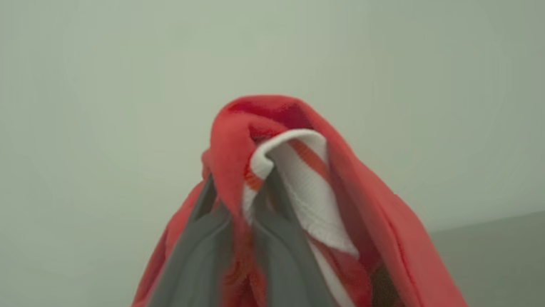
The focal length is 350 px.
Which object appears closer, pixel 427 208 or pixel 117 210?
pixel 117 210

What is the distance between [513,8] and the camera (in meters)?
0.580

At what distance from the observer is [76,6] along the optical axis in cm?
45.4

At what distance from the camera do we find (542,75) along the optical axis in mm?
622

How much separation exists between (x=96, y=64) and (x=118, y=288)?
1.201 ft

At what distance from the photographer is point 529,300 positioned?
1.339 feet

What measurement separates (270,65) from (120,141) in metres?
0.255

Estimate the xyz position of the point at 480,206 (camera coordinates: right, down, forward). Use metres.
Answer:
(0.398, 0.102, 0.668)

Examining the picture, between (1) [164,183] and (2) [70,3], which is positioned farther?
(1) [164,183]

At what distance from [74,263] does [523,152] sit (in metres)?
0.818

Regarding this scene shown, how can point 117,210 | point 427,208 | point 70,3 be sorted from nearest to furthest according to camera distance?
1. point 70,3
2. point 117,210
3. point 427,208

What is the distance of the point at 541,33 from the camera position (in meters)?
0.601

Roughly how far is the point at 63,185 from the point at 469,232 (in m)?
0.681

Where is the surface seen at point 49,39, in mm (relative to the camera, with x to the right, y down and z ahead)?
(-304, -156, 457)

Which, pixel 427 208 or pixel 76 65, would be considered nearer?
pixel 76 65

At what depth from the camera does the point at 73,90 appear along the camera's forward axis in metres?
0.480

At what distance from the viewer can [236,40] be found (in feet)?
1.675

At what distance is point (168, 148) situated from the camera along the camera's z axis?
0.531 meters

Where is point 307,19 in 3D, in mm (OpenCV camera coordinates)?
(53, -200, 522)

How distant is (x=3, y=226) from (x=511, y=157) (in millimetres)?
877

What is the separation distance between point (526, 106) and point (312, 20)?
429 millimetres

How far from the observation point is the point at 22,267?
523mm

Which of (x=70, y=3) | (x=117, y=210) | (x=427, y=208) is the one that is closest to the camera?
(x=70, y=3)
